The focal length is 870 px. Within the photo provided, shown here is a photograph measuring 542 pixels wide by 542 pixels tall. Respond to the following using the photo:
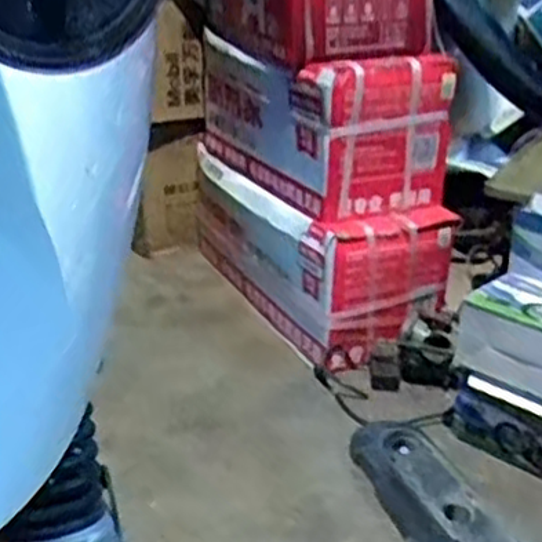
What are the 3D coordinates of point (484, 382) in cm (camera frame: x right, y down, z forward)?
(25.6, 13.4, 103.8)

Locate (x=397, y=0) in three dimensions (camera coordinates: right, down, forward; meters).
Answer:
(0.170, -0.362, 1.196)

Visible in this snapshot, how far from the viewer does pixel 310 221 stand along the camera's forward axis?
1216mm

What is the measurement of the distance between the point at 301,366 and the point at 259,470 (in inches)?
10.79

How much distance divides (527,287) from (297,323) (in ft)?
1.248

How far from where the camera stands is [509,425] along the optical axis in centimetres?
104.1

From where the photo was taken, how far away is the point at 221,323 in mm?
1415

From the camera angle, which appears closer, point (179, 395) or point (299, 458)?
point (299, 458)

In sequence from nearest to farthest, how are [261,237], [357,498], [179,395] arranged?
[357,498] → [179,395] → [261,237]

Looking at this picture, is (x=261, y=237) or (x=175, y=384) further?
(x=261, y=237)

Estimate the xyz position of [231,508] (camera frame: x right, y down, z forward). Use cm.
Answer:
(-4.5, 26.9, 97.6)

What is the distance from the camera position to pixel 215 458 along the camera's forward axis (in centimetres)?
106.3

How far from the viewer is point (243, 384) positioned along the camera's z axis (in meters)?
1.237

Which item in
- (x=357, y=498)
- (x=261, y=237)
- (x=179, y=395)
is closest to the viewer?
(x=357, y=498)

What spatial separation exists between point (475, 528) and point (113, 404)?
505mm

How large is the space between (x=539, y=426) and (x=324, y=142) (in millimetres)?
461

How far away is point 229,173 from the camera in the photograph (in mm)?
1481

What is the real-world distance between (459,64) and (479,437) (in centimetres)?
53.1

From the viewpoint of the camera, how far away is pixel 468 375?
41.35 inches

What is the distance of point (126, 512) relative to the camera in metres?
0.949

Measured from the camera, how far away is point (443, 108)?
124.0 centimetres

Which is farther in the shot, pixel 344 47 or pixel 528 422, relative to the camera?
pixel 344 47

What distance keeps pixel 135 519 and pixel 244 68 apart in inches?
28.39
